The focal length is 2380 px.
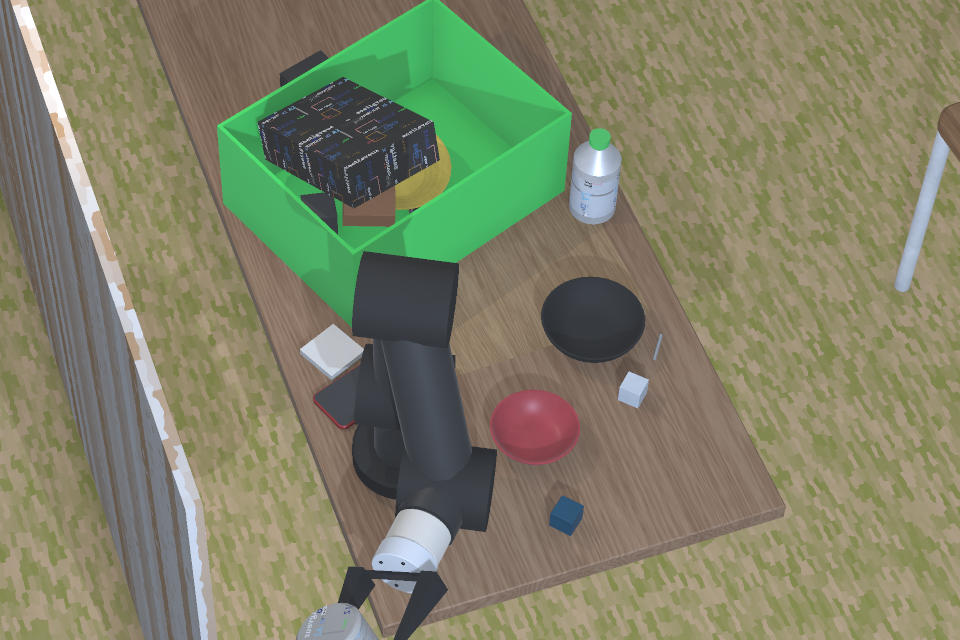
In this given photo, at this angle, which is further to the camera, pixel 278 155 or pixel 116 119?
pixel 116 119

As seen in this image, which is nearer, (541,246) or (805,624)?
(541,246)

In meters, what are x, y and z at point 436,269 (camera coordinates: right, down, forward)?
(-0.053, -0.061, 2.874)

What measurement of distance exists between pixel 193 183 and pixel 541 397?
1.405 meters

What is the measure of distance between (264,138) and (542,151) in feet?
1.293

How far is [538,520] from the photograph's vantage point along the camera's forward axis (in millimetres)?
3152

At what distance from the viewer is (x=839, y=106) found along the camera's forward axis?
4621 mm

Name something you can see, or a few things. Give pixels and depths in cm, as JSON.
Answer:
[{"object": "bowl", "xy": [592, 319], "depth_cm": 335.0}]

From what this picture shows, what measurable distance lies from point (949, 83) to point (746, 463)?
5.540ft

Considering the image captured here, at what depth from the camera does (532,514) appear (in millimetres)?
3157

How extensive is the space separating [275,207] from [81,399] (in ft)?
2.214

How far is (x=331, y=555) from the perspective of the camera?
397.2cm

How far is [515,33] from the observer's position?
145.10 inches

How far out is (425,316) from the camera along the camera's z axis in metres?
2.860

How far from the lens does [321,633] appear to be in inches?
111.50

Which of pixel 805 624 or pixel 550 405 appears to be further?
pixel 805 624

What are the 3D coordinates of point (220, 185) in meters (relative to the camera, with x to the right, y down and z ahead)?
(-0.380, -0.197, 3.481)

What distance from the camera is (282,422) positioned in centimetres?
413.0
